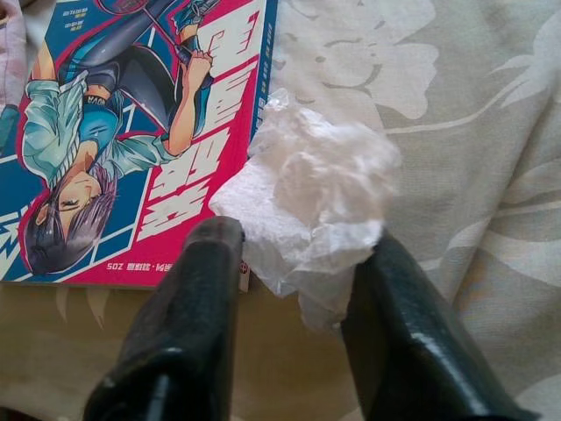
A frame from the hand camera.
Along the viewing direction, how far away is the point at [52, 374] in metres? Digits only.
0.184

For the point at [479, 53] and the point at [22, 53], whose distance to the camera is larger?
point at [22, 53]

Locate the crumpled tissue and estimate the distance from the camera (metres). If it isn't there, say "NOT_FOUND".
[311, 206], 0.092 meters

